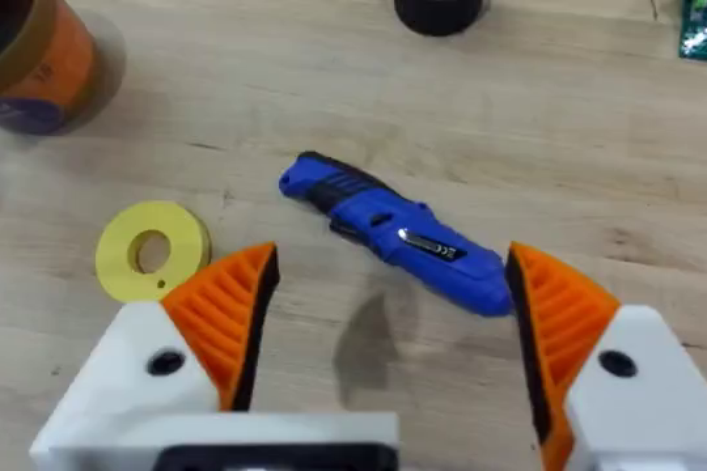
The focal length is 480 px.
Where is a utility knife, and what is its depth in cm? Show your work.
Pixel: (399, 242)
Edge pixels: (385, 262), (420, 203)
Size in pixels = √((420 - 385)² + (262 - 203)²) = 69 px
Physical size ≈ 5.4 cm
Distance = focal length · physical size / size in pixels = 480 · 5.4 / 69 = 37.6 cm
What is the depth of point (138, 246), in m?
0.40
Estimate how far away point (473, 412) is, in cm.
35.8
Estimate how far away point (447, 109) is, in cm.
42.7
